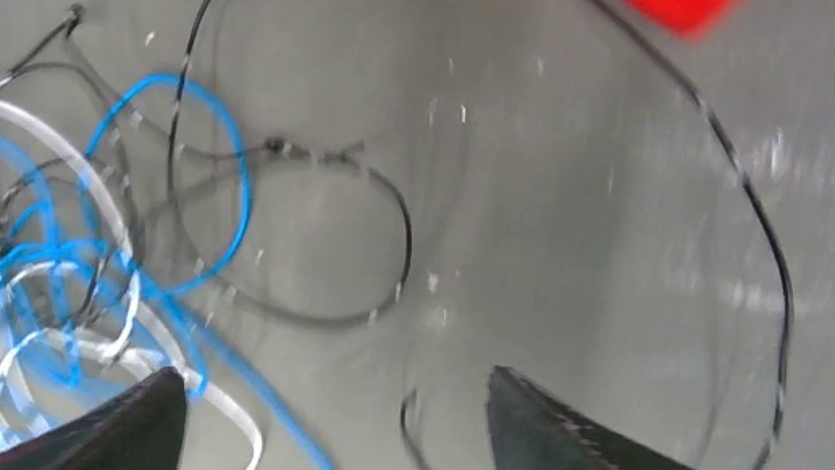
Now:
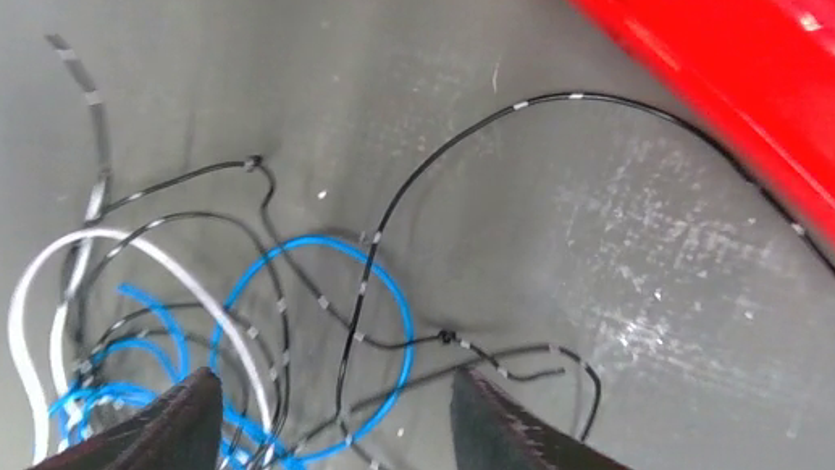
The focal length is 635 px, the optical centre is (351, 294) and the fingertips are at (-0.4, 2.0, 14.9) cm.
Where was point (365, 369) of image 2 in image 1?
[206, 189]
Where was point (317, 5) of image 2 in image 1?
out of view
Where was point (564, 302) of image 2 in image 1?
[369, 90]
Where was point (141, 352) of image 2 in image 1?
[36, 213]
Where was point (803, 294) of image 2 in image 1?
[583, 30]
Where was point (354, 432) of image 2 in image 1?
[214, 259]
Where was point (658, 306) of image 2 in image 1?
[454, 75]
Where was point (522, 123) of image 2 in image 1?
out of view
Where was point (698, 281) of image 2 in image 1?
[485, 42]
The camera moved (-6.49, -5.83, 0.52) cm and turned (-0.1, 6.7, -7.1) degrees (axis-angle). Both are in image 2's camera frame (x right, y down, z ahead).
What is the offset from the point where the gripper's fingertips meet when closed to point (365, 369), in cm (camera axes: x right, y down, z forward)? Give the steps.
Match in image 1: (206, 189)
Lens distortion: small
Without the rotation = (206, 189) rotated by (0.1, -6.7, 7.1) degrees = (140, 162)
Parallax in x = 140 - 365 = -225 px
Pixels from centre = 140 - 351 = -211 px
Depth = (focal length * move right - pixels from centre * move ahead) / parallax = (635 * (-6.49) - (-211) * 0.52) / (-225) = (-4121.15 - (-109.72)) / (-225) = -4011.43 / (-225) = 17.8 cm
Right of the camera = (x - centre x) * depth / focal length = (365 - 351) * 17.8 / 635 = 0.4 cm
Down from the camera = (y - centre y) * depth / focal length = (369 - 294) * 17.8 / 635 = 2.1 cm
Offset = (right, down, depth) - fingertips = (0.4, 2.1, 17.8) - (-0.4, 2.0, 14.9) = (0.8, 0.1, 2.9) cm
Would closing now pinch that exact spot? no
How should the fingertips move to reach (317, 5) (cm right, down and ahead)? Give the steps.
Match in image 1: out of view, so can't triangulate
Depth by eye ≈ 16.2 cm
Right of the camera = (x - centre x) * depth / focal length = (317 - 351) * 16.2 / 635 = -0.9 cm
Down from the camera = (y - centre y) * depth / focal length = (5 - 294) * 16.2 / 635 = -7.4 cm
Offset = (right, down, depth) - fingertips = (-0.9, -7.4, 16.2) - (-0.4, 2.0, 14.9) = (-0.5, -9.4, 1.3) cm
Would closing now pinch that exact spot? no
